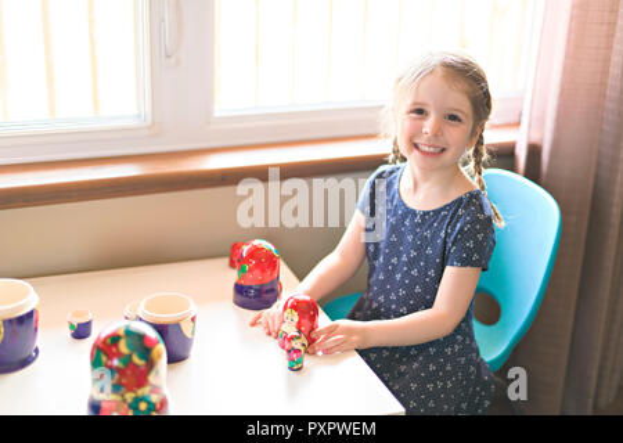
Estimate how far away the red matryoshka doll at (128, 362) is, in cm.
95.5
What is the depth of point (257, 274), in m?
1.324
